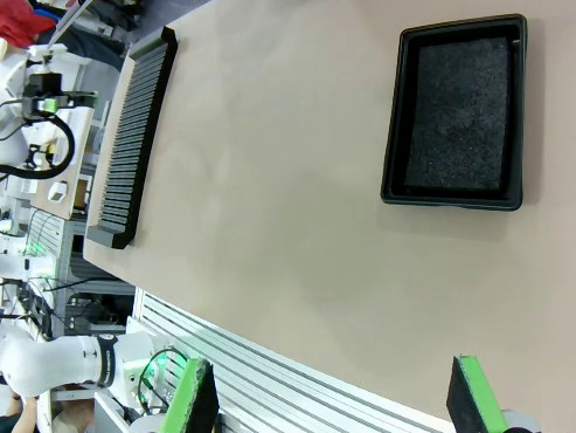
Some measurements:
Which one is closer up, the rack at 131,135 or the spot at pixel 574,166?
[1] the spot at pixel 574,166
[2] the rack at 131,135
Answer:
[1] the spot at pixel 574,166
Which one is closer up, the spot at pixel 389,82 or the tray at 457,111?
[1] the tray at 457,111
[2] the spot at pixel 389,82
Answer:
[1] the tray at 457,111
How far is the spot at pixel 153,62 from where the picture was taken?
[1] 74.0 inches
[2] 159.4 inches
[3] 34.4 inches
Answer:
[3] 34.4 inches
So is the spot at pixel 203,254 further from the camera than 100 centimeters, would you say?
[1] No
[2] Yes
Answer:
[1] No
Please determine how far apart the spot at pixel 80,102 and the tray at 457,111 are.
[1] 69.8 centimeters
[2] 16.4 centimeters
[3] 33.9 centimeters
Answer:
[1] 69.8 centimeters
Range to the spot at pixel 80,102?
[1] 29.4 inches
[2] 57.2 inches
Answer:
[1] 29.4 inches
